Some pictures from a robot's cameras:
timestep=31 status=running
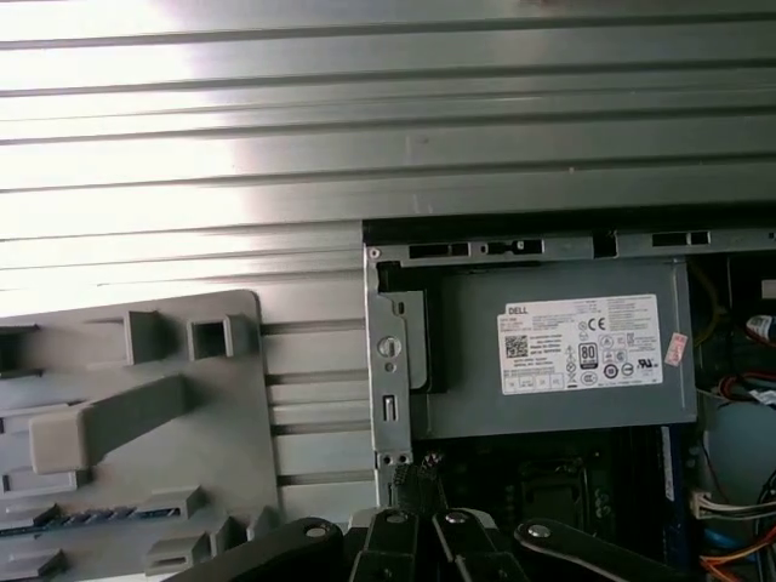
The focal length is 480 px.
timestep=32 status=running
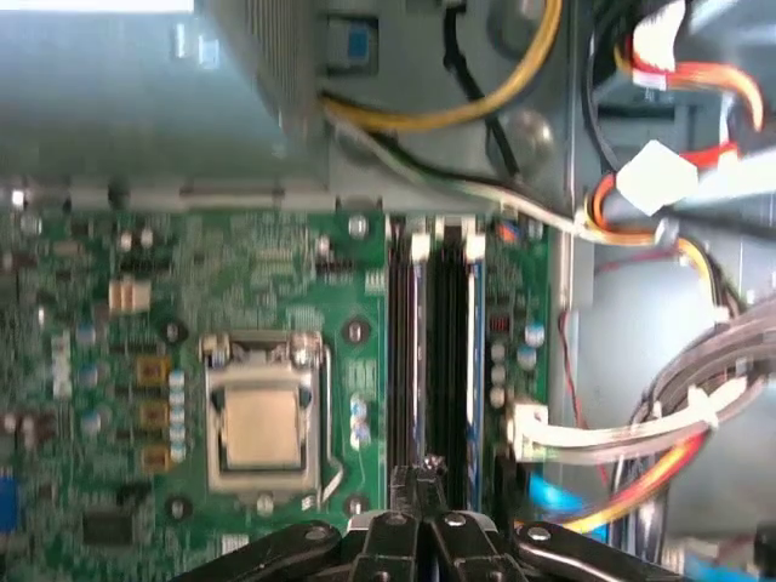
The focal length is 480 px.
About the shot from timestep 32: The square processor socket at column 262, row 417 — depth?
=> approx. 19.6cm
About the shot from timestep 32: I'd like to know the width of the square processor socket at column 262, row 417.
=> approx. 3.1cm
